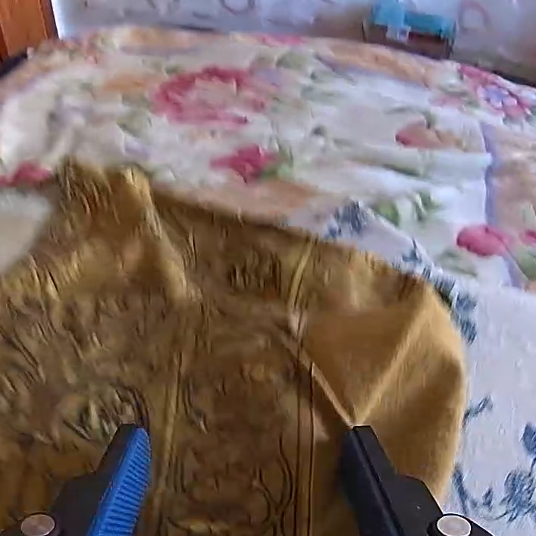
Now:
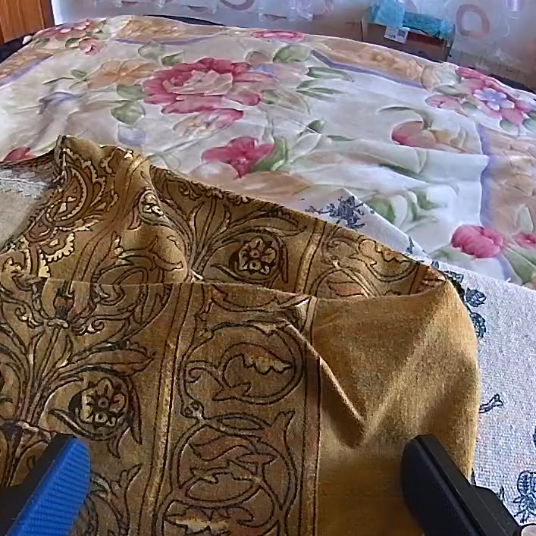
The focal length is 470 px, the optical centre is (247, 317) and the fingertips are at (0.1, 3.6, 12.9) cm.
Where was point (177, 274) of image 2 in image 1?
[177, 291]
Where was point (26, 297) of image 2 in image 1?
[36, 316]
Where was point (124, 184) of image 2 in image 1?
[125, 206]
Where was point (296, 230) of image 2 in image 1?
[290, 244]
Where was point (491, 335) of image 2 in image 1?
[481, 340]
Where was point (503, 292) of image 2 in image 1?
[493, 297]
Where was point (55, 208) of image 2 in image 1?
[61, 229]
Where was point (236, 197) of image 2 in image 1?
[231, 215]
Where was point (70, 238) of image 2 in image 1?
[76, 258]
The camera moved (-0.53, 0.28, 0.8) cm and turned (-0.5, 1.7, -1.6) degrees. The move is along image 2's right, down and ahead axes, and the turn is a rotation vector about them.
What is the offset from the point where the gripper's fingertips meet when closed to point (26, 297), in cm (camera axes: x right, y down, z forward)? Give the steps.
Match in image 1: (36, 316)
Lens distortion: too large to triangulate
Depth: about 14.0 cm
Right of the camera: about -7.2 cm
Down from the camera: about -0.6 cm
Offset = (right, down, depth) - fingertips = (-7.2, -0.6, 14.0) - (0.1, 3.6, 12.9) = (-7.3, -4.2, 1.1) cm
If I closed now, would that point be between the fingertips? no
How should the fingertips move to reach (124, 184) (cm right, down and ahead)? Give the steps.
Match in image 1: (125, 206)
Lens distortion: too large to triangulate
Depth: about 16.4 cm
Right of the camera: about -4.5 cm
Down from the camera: about -4.9 cm
Offset = (right, down, depth) - fingertips = (-4.5, -4.9, 16.4) - (0.1, 3.6, 12.9) = (-4.6, -8.5, 3.5) cm
If I closed now, would that point be between the fingertips? no
